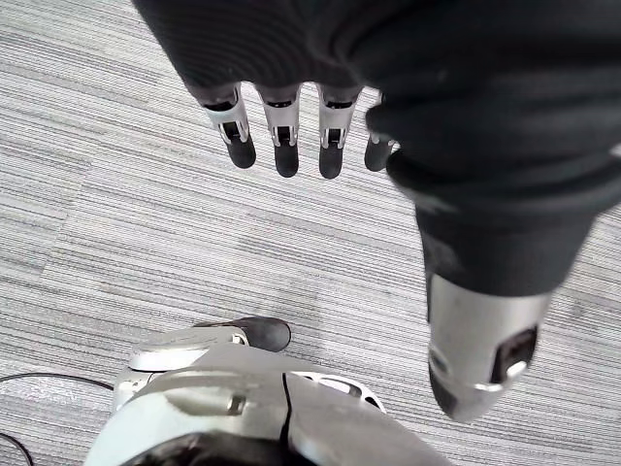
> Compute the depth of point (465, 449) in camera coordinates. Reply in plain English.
Point (465, 449) sits 0.557m from the camera.
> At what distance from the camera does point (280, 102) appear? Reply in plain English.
Point (280, 102) has a depth from the camera of 0.136m.
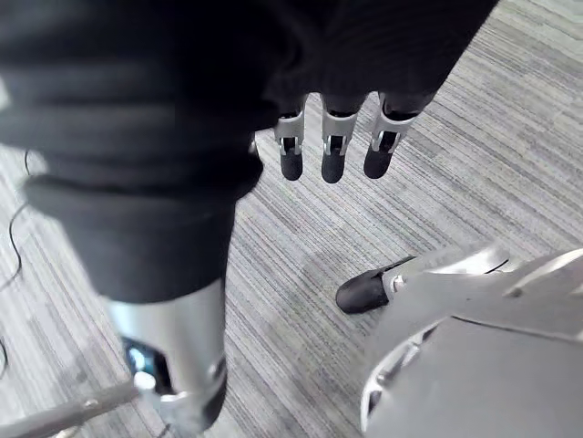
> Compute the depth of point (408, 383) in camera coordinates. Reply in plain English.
Point (408, 383) sits 0.186m from the camera.
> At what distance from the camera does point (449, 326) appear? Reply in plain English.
Point (449, 326) has a depth from the camera of 0.195m.
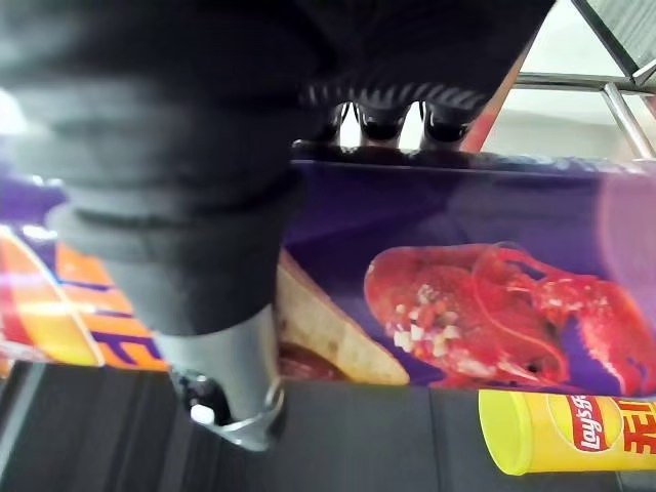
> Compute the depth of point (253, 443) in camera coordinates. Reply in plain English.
Point (253, 443) sits 0.083m from the camera.
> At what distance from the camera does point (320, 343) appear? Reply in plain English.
Point (320, 343) has a depth from the camera of 0.090m.
